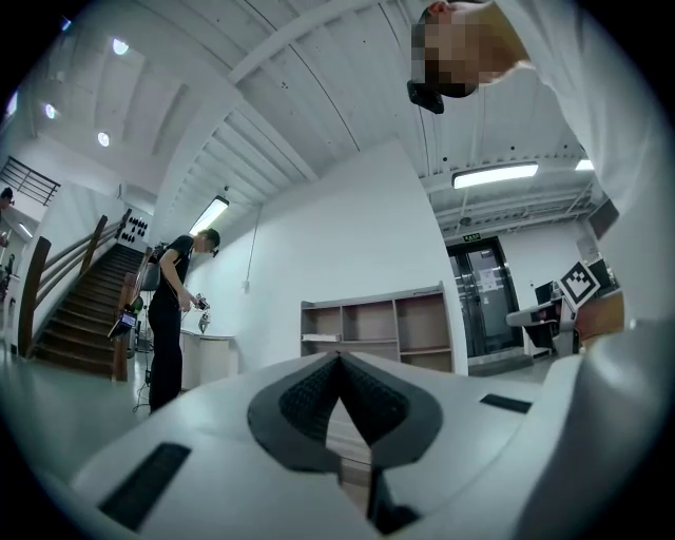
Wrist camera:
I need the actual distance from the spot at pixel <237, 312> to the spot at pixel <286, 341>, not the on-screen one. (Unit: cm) Roughly 90.6 centimetres.
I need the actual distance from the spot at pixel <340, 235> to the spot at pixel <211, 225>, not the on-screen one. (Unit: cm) Roughly 276.3 centimetres.
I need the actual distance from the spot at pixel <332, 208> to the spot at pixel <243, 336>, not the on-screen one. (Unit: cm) Roughly 166.9 centimetres.
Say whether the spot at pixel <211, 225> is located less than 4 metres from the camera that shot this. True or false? True.
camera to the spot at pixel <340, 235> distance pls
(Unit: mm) Roughly 1291 millimetres.
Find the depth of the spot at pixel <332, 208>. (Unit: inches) Roughly 56.3 inches.
